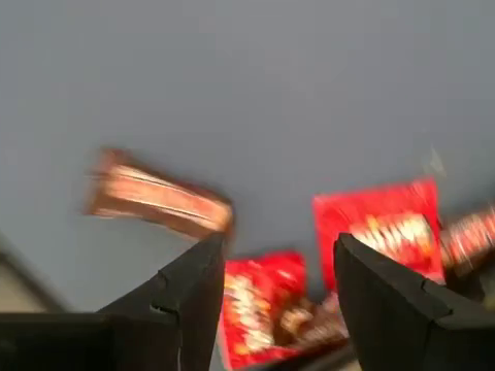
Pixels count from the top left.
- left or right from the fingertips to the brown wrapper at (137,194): Left.
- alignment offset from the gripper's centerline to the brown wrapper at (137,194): 3.2 inches to the left / 0.9 inches down.
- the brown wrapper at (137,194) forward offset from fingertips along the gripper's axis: 3.9 inches.
